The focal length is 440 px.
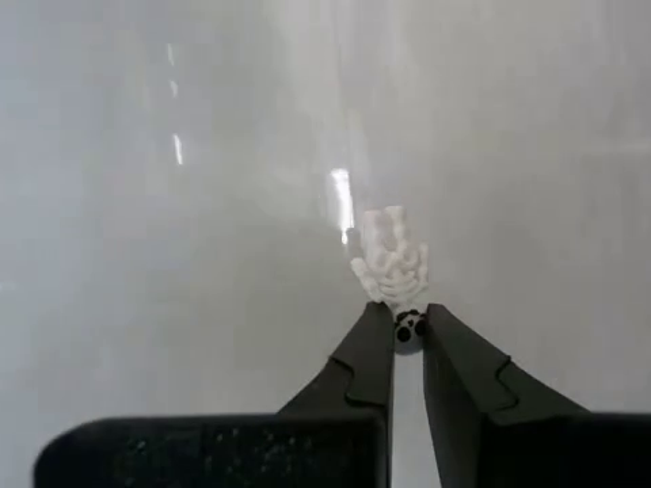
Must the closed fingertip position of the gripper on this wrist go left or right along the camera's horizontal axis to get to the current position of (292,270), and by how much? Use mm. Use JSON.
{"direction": "left", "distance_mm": 30}

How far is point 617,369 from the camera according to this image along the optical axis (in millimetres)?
145

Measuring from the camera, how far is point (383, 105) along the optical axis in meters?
0.140

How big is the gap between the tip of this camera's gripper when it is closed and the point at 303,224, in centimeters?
4.8

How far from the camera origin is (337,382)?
6.7cm

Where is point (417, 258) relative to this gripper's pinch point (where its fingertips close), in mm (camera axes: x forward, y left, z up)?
(2, -3, 17)

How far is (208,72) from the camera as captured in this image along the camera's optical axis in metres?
0.136

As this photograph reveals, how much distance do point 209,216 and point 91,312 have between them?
0.141 ft

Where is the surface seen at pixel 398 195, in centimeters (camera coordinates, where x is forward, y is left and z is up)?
(14.0, -2.4, 1.5)

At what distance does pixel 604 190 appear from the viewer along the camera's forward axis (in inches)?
5.74

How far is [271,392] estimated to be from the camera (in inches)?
5.34

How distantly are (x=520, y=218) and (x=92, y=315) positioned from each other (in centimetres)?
13.6

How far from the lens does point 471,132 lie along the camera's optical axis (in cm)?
14.2

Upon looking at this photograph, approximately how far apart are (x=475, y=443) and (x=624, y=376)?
123 mm

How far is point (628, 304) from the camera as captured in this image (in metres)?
0.146

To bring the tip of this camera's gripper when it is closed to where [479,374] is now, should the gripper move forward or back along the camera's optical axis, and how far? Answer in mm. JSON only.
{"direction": "back", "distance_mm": 40}

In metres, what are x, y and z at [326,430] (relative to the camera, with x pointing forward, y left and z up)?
(0.035, 0.000, -0.015)

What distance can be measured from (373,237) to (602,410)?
109 millimetres

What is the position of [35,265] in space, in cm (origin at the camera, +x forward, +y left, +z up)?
(13.1, 8.1, -0.6)

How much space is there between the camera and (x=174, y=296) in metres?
0.134

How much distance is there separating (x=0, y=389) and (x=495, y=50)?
0.597 feet

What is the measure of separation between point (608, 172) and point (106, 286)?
0.550ft
